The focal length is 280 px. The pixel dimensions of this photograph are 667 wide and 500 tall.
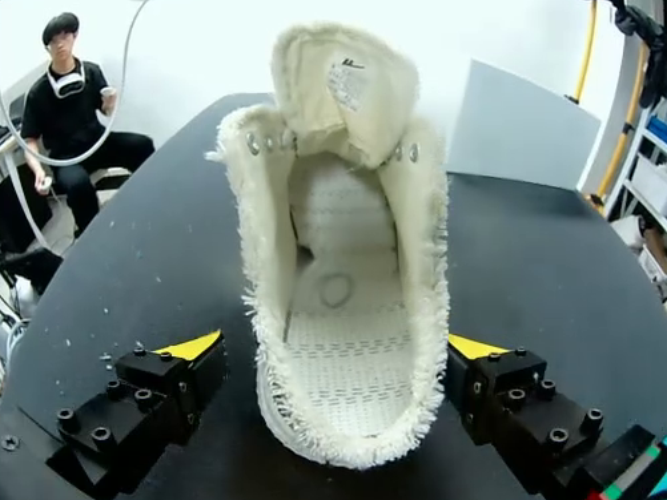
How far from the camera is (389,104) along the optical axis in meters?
0.12

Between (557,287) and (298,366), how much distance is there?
0.21 meters

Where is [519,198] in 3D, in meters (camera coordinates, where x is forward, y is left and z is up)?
(0.287, -0.230, 0.061)

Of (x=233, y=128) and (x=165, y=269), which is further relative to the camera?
(x=165, y=269)

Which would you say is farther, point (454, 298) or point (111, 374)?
point (454, 298)

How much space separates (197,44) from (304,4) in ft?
1.95

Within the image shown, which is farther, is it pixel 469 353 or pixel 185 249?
pixel 185 249

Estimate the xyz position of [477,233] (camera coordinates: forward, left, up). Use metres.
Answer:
(0.226, -0.127, 0.014)

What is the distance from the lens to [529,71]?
114.4cm

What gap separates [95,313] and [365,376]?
171 mm

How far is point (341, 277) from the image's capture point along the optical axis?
0.16 metres

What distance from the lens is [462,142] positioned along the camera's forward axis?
283mm

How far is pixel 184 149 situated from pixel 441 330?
0.36 m

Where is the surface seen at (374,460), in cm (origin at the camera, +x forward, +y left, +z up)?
(6.7, -1.3, -6.5)

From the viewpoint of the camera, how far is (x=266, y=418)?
102mm

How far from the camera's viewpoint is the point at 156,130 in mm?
1381

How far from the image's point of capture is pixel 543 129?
10.52 inches

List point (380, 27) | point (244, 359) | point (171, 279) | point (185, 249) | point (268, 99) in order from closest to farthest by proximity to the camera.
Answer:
point (244, 359) → point (171, 279) → point (185, 249) → point (268, 99) → point (380, 27)

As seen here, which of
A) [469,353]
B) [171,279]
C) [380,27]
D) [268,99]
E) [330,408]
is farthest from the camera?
[380,27]

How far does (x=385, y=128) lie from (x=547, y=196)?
0.33m

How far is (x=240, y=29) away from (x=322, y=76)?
1442 millimetres

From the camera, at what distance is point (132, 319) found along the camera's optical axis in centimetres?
13.5

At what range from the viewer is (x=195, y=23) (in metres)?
0.96
